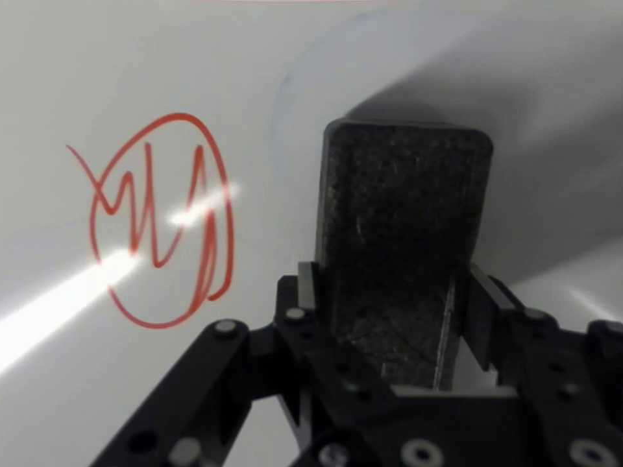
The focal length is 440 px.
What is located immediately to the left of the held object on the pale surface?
A red scribble inside a loop.

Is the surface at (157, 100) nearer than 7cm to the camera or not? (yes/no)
No.

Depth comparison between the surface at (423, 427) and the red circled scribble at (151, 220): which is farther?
red circled scribble at (151, 220)

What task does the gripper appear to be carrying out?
The gripper appears to be using an eraser-like block to wipe markings from a whiteboard.

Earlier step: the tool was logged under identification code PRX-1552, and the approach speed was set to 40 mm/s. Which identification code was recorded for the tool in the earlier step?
PRX-1552.

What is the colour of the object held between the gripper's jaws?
Black or dark grey.

